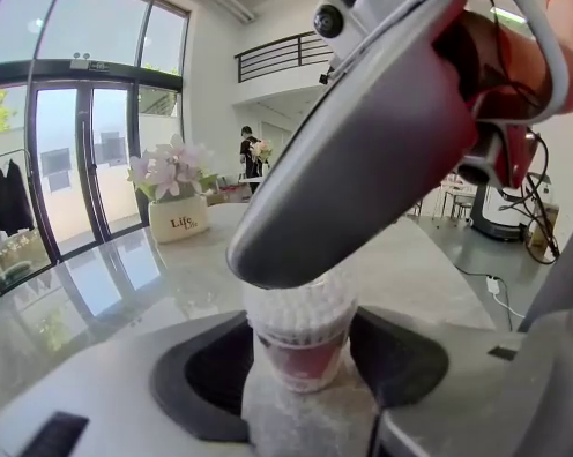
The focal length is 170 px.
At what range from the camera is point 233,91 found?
3236 mm

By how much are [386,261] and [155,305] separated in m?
0.282

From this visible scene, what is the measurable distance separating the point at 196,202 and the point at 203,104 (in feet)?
11.796

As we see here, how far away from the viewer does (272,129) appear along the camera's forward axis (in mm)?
4839

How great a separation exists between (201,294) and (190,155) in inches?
9.92

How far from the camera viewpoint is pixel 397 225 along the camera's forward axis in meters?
0.325

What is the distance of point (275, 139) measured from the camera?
505.7cm

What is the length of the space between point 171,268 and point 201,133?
11.567 feet

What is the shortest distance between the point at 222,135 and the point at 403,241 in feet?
12.966

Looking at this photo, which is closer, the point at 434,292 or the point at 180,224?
the point at 434,292

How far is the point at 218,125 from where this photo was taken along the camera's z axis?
3.159 m

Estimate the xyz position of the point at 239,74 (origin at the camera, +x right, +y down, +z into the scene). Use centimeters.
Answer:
(-109.1, -349.8, 311.4)

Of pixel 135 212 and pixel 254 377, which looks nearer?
pixel 254 377

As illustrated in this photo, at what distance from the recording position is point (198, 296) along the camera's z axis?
17.0 cm

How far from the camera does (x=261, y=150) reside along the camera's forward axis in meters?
1.332

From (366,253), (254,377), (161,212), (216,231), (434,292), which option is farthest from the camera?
(216,231)

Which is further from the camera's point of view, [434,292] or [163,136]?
[163,136]

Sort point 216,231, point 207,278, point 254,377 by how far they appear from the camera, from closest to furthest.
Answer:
point 254,377 → point 207,278 → point 216,231

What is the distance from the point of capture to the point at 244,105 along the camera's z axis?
362.1 cm

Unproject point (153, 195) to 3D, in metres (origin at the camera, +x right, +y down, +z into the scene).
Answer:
(-0.247, -0.060, 0.276)

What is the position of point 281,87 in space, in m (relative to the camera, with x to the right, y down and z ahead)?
(-0.122, -2.770, 2.846)

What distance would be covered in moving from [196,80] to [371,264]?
3.961m

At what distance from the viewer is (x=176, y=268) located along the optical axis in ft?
0.735
